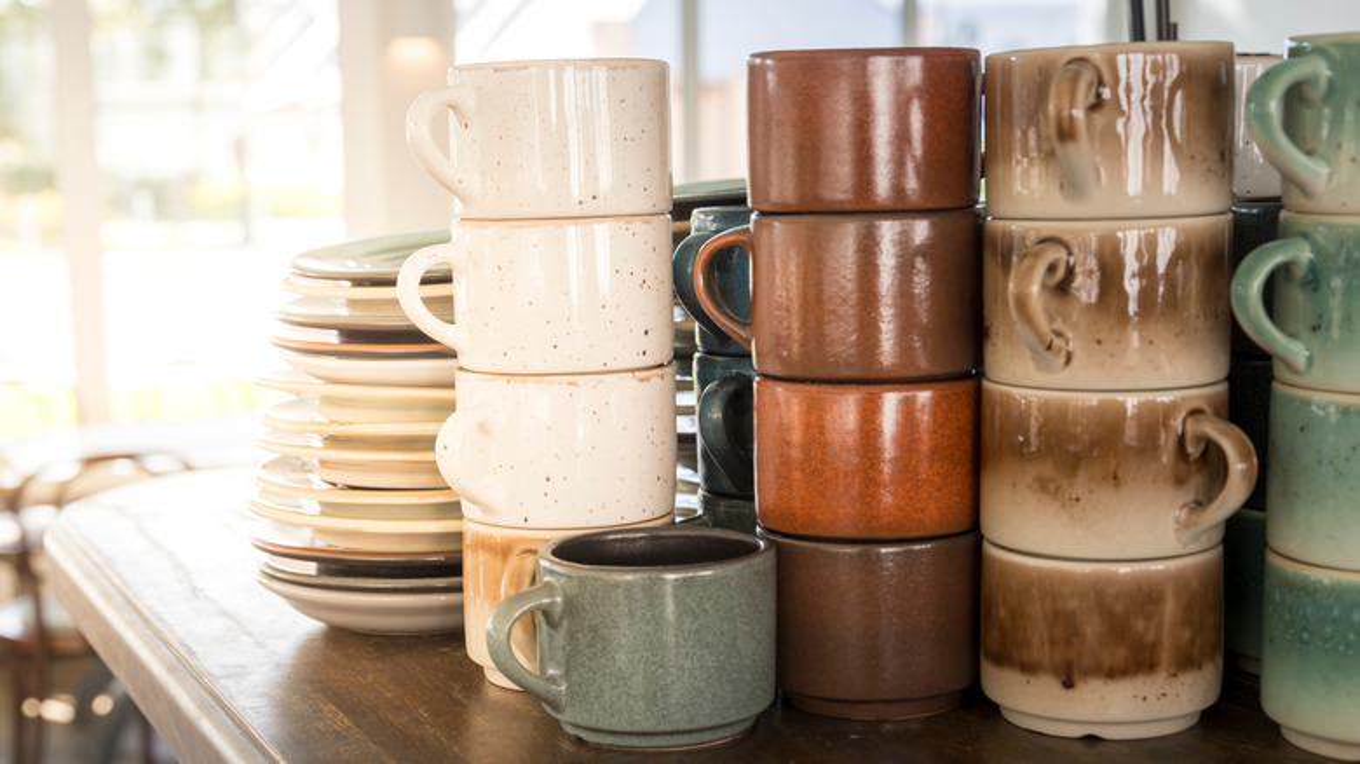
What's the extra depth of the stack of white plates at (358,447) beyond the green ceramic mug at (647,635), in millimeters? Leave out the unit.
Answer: 182
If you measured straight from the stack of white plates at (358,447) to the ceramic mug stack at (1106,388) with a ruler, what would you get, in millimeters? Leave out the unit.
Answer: 355
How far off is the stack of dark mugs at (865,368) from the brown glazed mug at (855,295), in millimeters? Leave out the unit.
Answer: 30
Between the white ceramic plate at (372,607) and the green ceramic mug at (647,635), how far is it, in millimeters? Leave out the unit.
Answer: 211
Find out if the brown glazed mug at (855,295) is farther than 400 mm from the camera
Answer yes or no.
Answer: Yes.
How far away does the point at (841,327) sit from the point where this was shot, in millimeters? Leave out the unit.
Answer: 879
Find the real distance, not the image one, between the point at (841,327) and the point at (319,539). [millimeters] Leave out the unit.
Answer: 287
